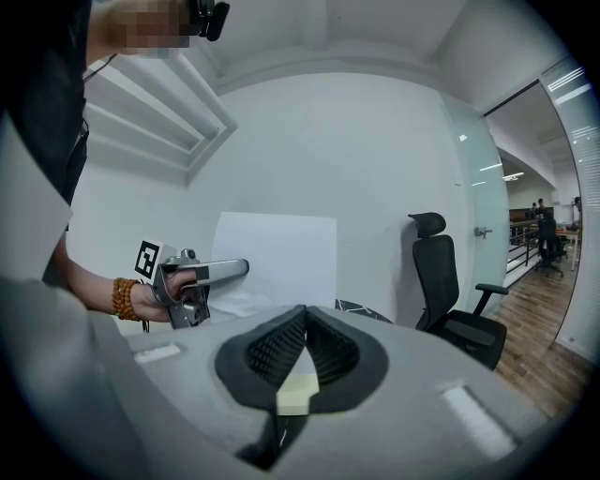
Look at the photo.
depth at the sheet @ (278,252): 219 mm
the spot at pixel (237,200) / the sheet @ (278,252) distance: 978 mm
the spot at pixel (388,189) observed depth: 910 mm
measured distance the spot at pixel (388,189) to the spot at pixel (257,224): 1036 mm
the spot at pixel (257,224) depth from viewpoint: 233 mm
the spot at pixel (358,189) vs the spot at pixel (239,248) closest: The spot at pixel (239,248)
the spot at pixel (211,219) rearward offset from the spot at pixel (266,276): 842 mm
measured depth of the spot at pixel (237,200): 1024 mm
